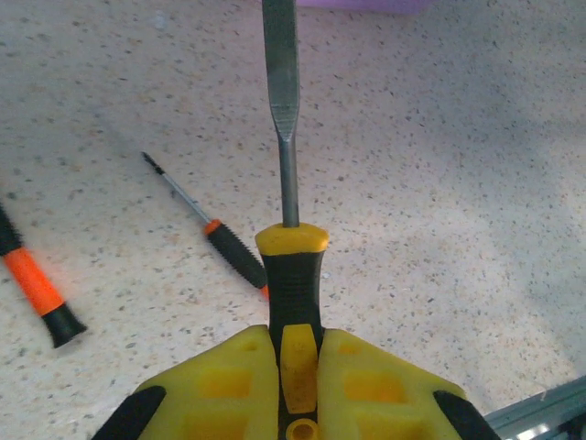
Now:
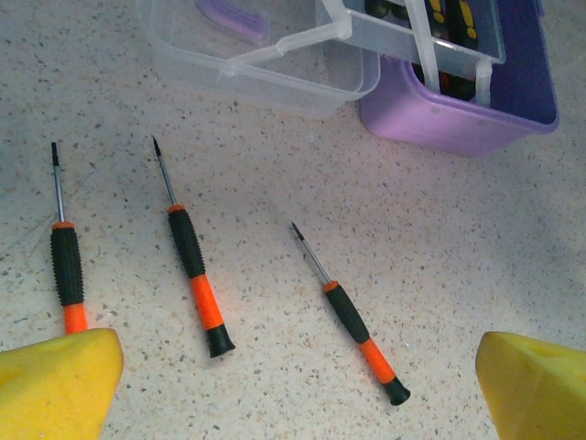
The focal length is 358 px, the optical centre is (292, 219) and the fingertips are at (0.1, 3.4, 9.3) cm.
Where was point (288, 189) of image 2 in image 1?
[134, 104]
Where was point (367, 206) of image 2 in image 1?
[257, 110]
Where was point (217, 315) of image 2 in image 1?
[52, 296]
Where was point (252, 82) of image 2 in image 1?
out of view
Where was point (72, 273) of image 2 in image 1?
out of view
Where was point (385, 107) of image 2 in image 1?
out of view
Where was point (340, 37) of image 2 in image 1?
out of view
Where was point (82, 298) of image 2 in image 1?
out of view
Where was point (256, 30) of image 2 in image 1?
out of view
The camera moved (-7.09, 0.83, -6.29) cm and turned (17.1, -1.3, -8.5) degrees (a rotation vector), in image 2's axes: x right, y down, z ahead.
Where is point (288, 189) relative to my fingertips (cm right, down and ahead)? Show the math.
In image 1: (134, 104)
Lens distortion: small
Corrected for the turn = (134, 104) rotated by (-17.1, 1.3, 8.5) degrees = (162, 195)
Shift in x = 162 - 288 = -126 px
Pixels from centre = 162 - 292 = -130 px
Depth = (focal length * move right - pixels from centre * move ahead) / shift = (358 * (-7.09) - (-130) * (-6.29)) / (-126) = (-2538.22 - 817.7) / (-126) = -3355.92 / (-126) = 26.6 cm
Right of the camera = (x - centre x) * depth / focal length = (288 - 292) * 26.6 / 358 = -0.3 cm
Down from the camera = (y - centre y) * depth / focal length = (189 - 219) * 26.6 / 358 = -2.2 cm
From the fingertips = (right, down, depth) - fingertips = (-0.3, -2.2, 26.6) - (0.1, 3.4, 9.3) = (-0.4, -5.6, 17.3) cm
Between the fingers? no
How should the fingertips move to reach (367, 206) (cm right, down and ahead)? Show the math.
In image 1: (257, 110)
Lens distortion: small
Corrected for the turn = (257, 110) rotated by (-17.1, 1.3, 8.5) degrees = (275, 217)
Shift in x = 275 - 367 = -92 px
Pixels from centre = 275 - 292 = -17 px
Depth = (focal length * move right - pixels from centre * move ahead) / shift = (358 * (-7.09) - (-17) * (-6.29)) / (-92) = (-2538.22 - 106.93) / (-92) = -2645.15 / (-92) = 28.8 cm
Right of the camera = (x - centre x) * depth / focal length = (367 - 292) * 28.8 / 358 = 6.0 cm
Down from the camera = (y - centre y) * depth / focal length = (206 - 219) * 28.8 / 358 = -1.0 cm
From the fingertips = (right, down, depth) - fingertips = (6.0, -1.0, 28.8) - (0.1, 3.4, 9.3) = (5.9, -4.4, 19.5) cm
Between the fingers? no
